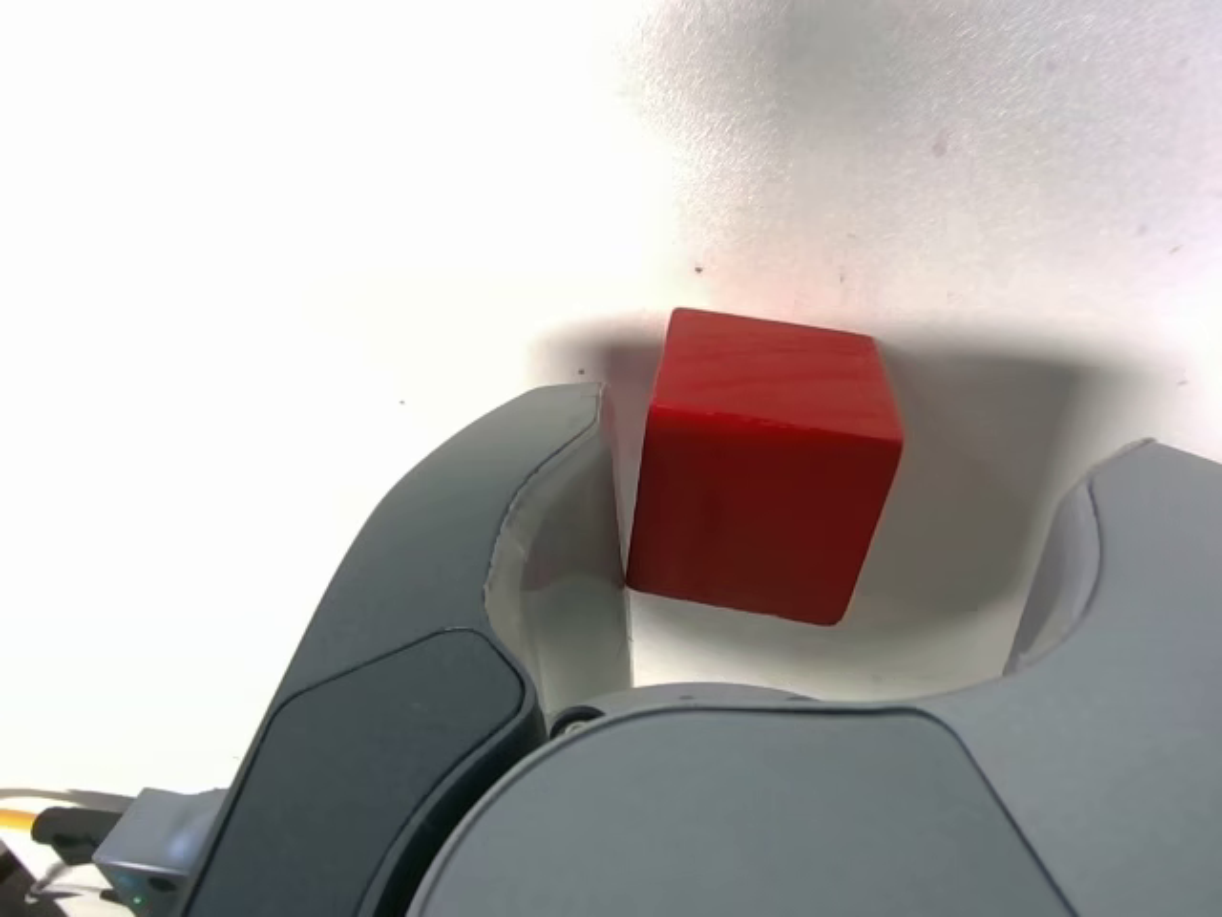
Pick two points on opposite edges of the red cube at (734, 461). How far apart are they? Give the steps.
Actual span ≈ 3.7 cm
Edge pixels: (644, 447), (889, 487)
Apparent span = √((889 − 644)² + (487 − 447)²) = 248 px
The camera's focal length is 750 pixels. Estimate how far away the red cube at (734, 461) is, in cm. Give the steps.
Depth = focal length × actual span ÷ apparent span = 750 × 3.7 ÷ 248 = 11.2 cm
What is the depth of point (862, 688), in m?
0.196
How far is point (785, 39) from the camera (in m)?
0.119
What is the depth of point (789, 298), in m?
0.142
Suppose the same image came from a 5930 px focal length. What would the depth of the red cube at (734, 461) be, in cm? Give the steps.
Depth = focal length × actual span ÷ apparent span = 5930 × 3.7 ÷ 248 = 88.5 cm
